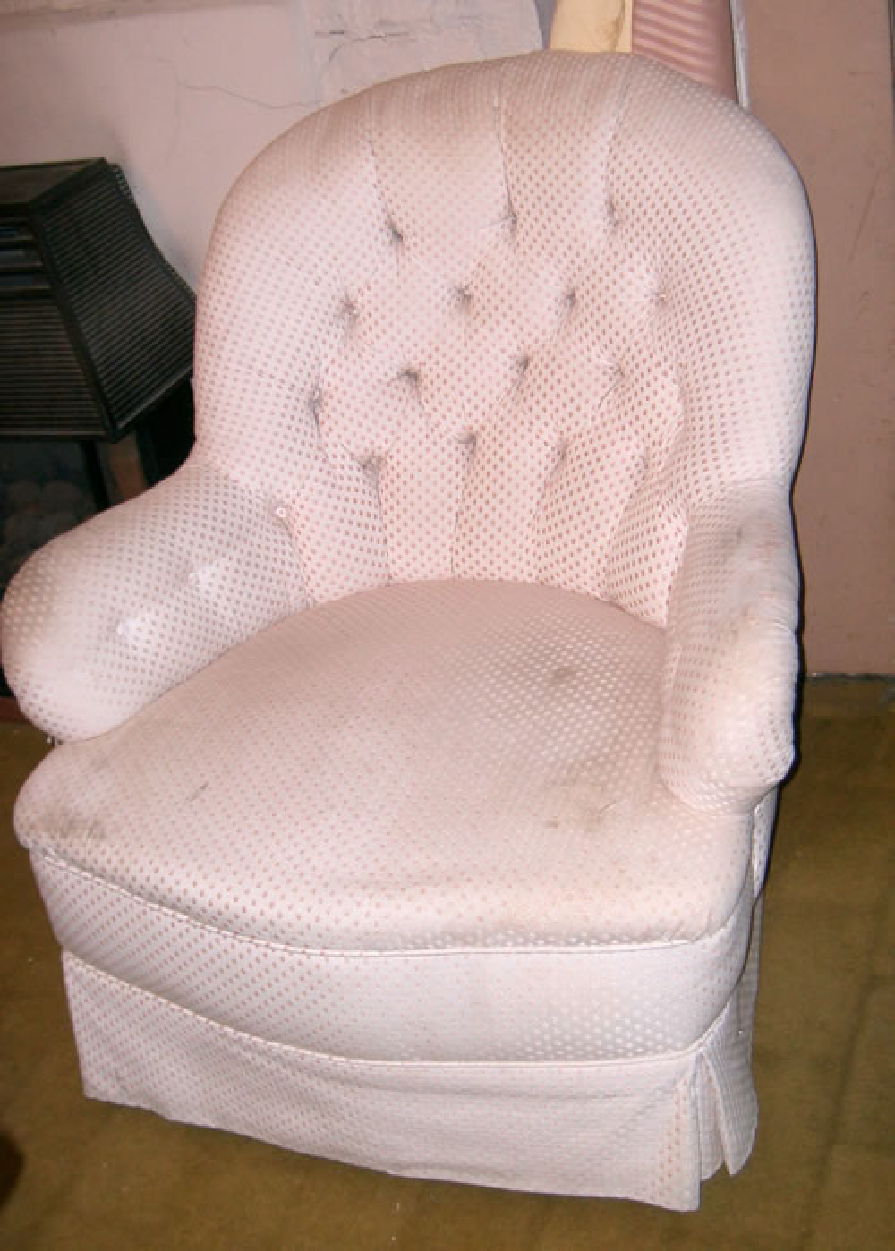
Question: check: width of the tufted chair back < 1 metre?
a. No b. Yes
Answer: b. Yes

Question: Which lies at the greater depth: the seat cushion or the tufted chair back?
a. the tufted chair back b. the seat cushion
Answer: a. the tufted chair back

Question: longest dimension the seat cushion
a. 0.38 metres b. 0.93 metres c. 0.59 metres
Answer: c. 0.59 metres

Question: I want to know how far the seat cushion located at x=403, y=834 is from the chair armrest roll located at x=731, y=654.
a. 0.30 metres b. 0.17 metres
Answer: a. 0.30 metres

